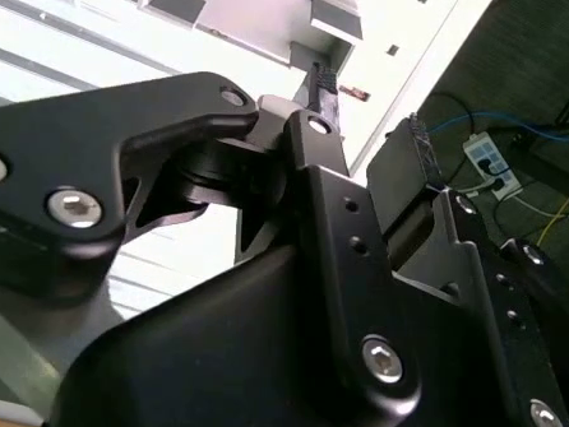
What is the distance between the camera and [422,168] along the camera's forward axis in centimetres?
13.7

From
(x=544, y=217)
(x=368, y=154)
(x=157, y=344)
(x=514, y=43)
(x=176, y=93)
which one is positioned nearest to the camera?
(x=157, y=344)

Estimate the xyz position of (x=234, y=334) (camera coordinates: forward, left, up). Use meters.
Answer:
(0.070, 0.007, -0.017)

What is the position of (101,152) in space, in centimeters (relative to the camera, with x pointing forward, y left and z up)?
(8.2, 2.9, 1.0)

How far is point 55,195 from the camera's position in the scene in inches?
2.80

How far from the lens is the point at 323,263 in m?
0.080

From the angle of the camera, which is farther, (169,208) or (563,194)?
(563,194)

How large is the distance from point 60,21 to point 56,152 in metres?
0.316

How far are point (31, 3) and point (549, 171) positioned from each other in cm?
133.9

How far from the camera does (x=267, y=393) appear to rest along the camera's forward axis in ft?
0.215

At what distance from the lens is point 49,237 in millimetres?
66

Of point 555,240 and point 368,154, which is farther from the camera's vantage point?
point 555,240

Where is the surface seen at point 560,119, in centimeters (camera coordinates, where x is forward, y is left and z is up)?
(124.1, -70.7, 24.3)

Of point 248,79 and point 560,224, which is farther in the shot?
point 560,224

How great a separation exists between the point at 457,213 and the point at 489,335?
1.69 inches

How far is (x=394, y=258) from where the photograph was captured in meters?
0.131

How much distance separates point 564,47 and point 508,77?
141 mm

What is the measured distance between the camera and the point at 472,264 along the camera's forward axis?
0.329ft

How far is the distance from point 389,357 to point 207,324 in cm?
2.6

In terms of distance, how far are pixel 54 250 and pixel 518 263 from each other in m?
0.101

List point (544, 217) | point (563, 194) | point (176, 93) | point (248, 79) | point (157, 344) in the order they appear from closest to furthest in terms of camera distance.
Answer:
point (157, 344) → point (176, 93) → point (248, 79) → point (563, 194) → point (544, 217)

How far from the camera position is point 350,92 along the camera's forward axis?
0.368 m

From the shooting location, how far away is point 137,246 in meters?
0.480
